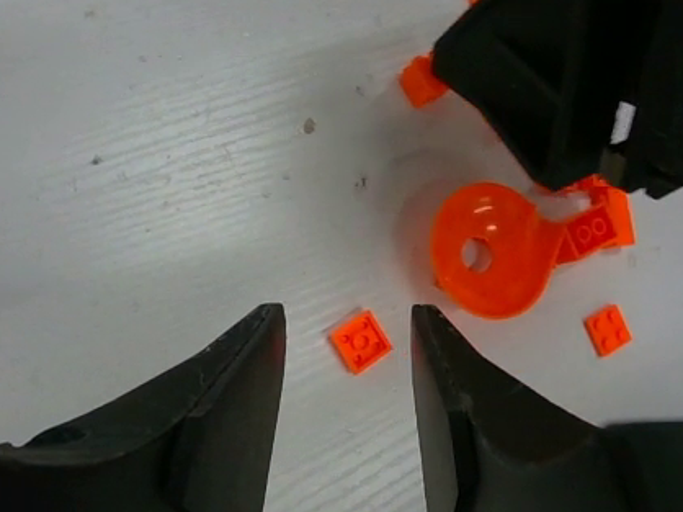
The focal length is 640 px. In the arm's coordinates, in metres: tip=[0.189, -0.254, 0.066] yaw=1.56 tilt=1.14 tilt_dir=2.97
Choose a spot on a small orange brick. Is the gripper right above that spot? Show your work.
Small orange brick: pixel (608, 329)
Spot straight below the gripper: (296, 339)
Offset right in the image ≈ 0.126 m
Offset up in the image ≈ 0.006 m
Image right, in the arm's axes = (cos(yaw), sin(yaw)) = (cos(1.56), sin(1.56)) = (0.011, 1.000)
Image up, in the arm's axes = (-sin(yaw), cos(yaw)) = (-1.000, 0.011)
Move = offset right × image right + offset up × image up = 0.126 × (0.011, 1.000) + 0.006 × (-1.000, 0.011) = (-0.005, 0.126) m
New position = tip + move = (0.189, -0.254) + (-0.005, 0.126) = (0.184, -0.128) m
Distance to move = √((-0.005)² + 0.126²) = 0.126 m
Lined up (within 0.02 m)? 0.126 ≥ 0.02, so no
